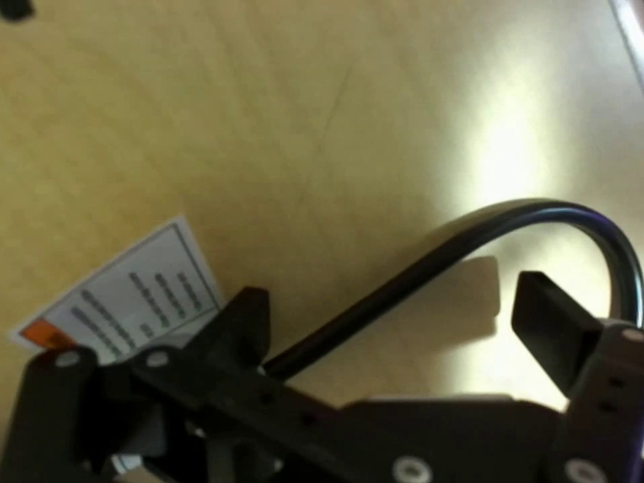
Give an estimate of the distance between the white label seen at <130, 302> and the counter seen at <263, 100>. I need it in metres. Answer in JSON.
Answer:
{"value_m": 0.070}
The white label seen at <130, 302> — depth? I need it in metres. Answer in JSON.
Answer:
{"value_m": 0.137}
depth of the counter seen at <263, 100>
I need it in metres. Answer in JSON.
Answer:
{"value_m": 0.143}
